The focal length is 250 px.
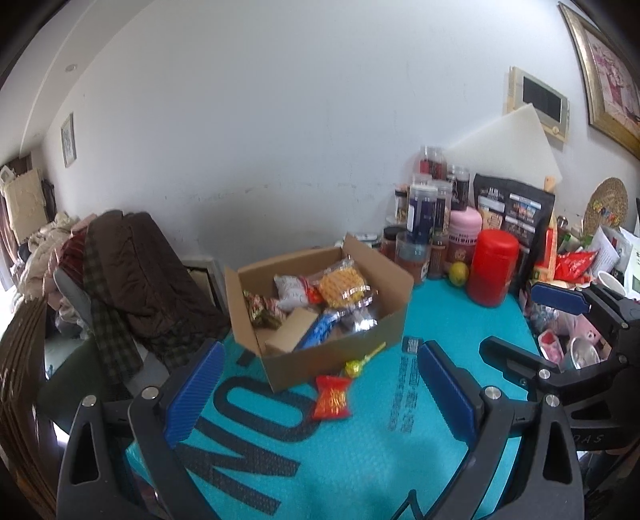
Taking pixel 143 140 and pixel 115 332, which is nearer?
pixel 115 332

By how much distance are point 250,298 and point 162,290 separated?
51.4 centimetres

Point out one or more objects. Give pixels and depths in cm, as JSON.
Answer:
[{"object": "red canister", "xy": [493, 269], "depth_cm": 39.8}, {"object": "small dark sachet", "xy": [412, 345], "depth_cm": 38.8}, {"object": "yellow-green lollipop", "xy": [354, 367], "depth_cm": 33.6}, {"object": "small red packet", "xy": [331, 398], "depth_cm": 29.4}, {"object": "dark pouch", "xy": [513, 211], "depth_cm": 40.6}, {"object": "open cardboard box", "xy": [360, 340], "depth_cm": 33.1}]

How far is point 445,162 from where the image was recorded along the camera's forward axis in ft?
1.691

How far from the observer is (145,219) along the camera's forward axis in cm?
71.3

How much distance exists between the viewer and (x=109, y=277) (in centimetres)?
52.8

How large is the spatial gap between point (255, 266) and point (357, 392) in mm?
307

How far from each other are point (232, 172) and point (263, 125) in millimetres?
190

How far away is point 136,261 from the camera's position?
0.642m

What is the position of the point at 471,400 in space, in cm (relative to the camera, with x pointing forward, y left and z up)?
(6.1, -5.1, -4.3)

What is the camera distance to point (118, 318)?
21.36 inches

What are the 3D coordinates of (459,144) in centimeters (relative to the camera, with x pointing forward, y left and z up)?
(49.6, -36.2, 32.5)

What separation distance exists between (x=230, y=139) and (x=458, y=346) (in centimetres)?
82.2

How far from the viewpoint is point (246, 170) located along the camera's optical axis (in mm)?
713

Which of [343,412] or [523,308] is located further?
[523,308]

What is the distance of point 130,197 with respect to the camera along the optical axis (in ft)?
3.014

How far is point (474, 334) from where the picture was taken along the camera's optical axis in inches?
15.09

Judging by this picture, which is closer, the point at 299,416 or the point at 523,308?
the point at 299,416
